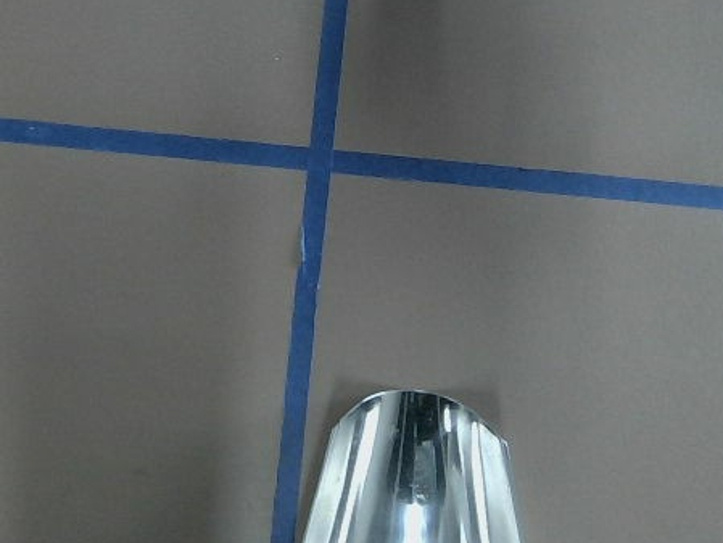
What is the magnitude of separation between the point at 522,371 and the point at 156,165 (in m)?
0.180

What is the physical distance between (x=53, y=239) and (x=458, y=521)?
0.674 feet

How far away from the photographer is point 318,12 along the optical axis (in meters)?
0.316

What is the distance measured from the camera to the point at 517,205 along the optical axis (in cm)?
32.2

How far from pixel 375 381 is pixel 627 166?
5.61 inches

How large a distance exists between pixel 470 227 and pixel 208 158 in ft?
0.382

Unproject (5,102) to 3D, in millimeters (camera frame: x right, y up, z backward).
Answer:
(-152, 72, -310)

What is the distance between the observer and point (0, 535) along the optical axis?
31.4cm

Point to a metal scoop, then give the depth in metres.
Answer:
[416,513], 0.309 metres

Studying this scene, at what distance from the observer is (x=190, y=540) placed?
318 mm

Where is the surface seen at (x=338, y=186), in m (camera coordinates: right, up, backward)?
(-0.010, 0.037, -0.318)

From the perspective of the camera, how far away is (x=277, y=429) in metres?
0.319

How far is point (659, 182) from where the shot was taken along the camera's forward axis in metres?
0.325

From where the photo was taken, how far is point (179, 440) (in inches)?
12.48

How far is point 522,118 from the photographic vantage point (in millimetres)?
322
